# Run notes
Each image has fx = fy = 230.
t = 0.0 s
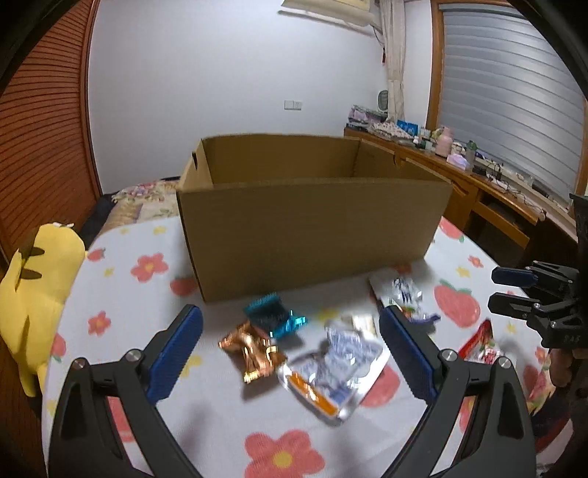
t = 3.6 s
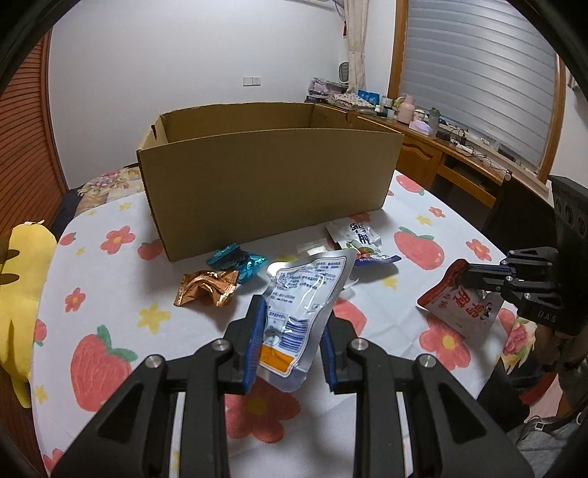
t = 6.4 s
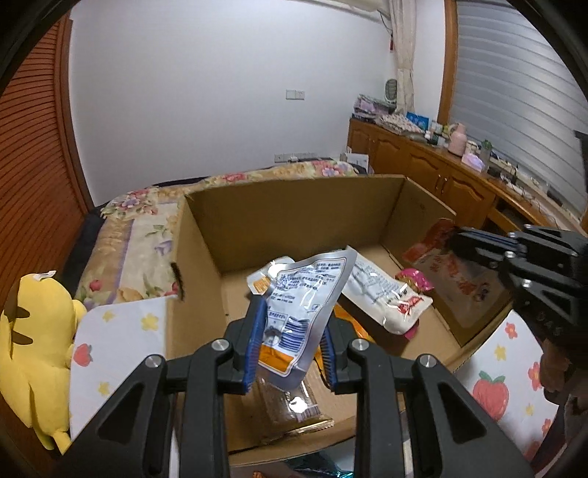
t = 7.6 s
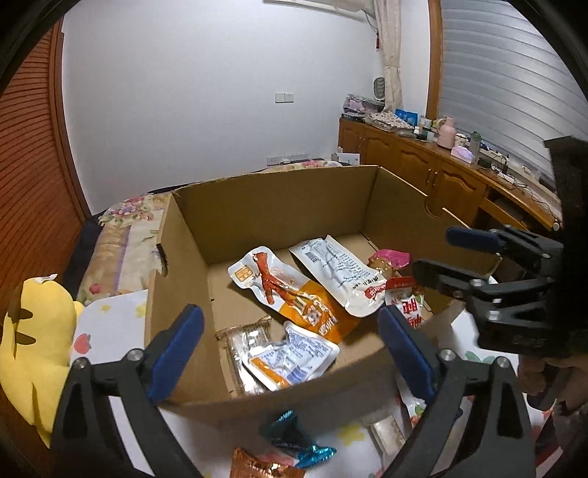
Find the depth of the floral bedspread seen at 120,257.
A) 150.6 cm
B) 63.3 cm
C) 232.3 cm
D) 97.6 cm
B) 63.3 cm
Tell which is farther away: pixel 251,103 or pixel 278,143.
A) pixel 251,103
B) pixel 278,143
B) pixel 278,143
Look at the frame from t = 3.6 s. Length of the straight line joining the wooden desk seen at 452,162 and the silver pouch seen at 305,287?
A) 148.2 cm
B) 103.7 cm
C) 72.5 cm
A) 148.2 cm
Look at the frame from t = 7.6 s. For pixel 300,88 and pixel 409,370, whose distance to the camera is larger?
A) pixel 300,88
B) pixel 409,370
A) pixel 300,88
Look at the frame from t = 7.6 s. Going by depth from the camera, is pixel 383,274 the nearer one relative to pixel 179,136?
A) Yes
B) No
A) Yes
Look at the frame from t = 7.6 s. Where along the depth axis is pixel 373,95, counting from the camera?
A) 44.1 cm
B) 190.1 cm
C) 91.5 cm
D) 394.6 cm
B) 190.1 cm
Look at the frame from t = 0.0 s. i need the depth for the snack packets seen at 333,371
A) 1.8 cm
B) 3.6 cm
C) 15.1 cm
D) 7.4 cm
C) 15.1 cm
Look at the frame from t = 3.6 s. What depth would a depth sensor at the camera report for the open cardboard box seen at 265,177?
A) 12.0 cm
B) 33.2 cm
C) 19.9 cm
C) 19.9 cm
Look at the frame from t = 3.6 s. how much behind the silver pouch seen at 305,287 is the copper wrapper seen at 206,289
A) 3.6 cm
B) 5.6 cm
B) 5.6 cm
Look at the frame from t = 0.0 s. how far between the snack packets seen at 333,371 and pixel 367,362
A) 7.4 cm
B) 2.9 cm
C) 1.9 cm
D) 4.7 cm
B) 2.9 cm
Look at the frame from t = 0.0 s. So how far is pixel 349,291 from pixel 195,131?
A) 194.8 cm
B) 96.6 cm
A) 194.8 cm
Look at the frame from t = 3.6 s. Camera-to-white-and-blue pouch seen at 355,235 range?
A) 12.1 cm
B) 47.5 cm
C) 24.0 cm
C) 24.0 cm
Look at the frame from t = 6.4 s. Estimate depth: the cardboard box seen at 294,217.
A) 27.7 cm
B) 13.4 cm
A) 27.7 cm
